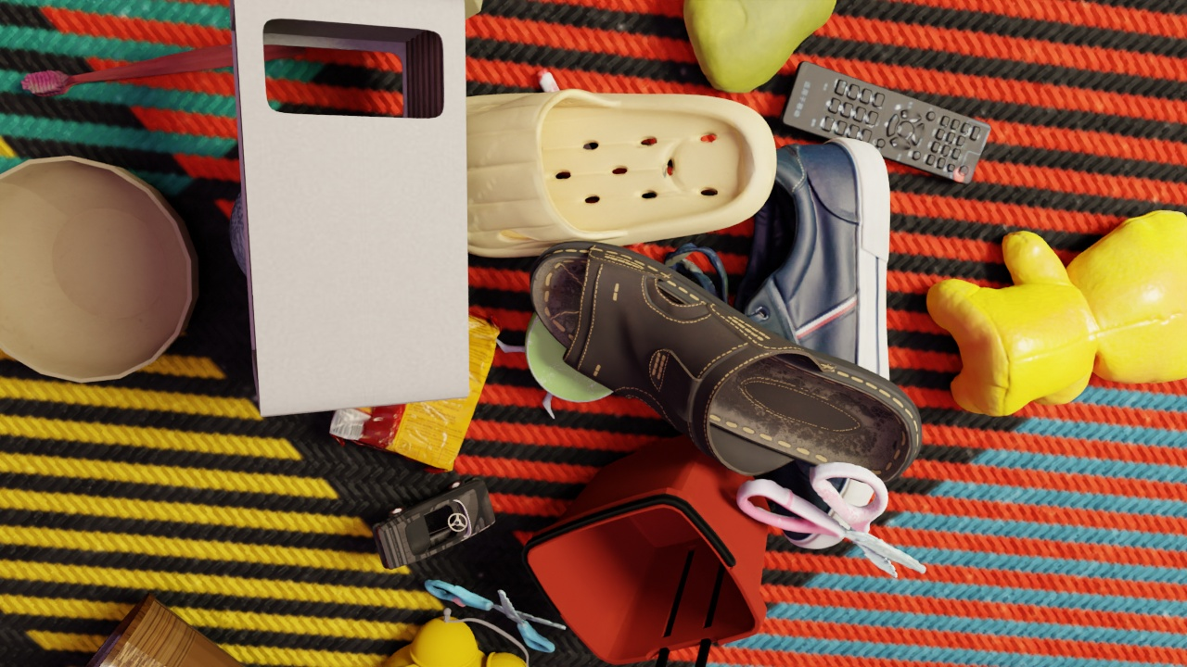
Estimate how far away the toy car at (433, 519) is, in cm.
63.6
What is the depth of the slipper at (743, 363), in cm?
53.4
